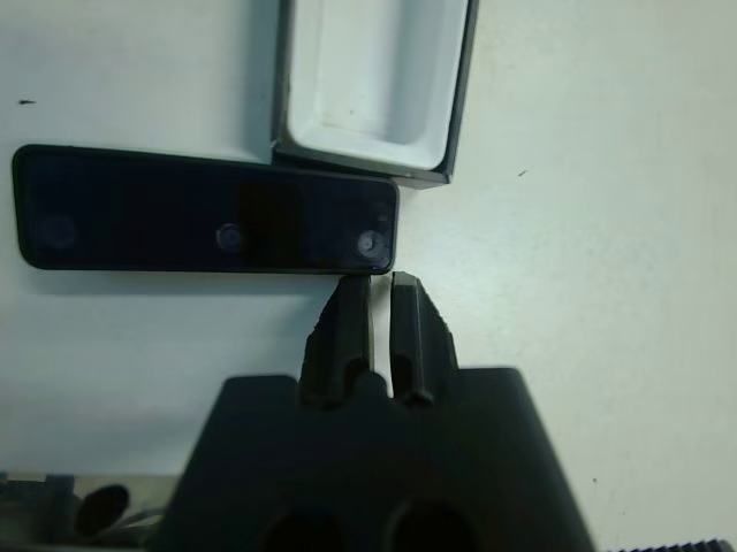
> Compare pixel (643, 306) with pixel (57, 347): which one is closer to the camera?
Pixel (57, 347).
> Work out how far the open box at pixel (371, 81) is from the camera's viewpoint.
About 9.4 centimetres.
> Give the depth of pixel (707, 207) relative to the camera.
About 14.1 centimetres.
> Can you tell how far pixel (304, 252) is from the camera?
About 8.8 centimetres.
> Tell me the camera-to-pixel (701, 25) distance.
About 12.1 centimetres.
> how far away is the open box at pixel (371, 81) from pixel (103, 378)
About 11.2 centimetres.
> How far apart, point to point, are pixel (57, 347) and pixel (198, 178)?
About 6.2 centimetres.
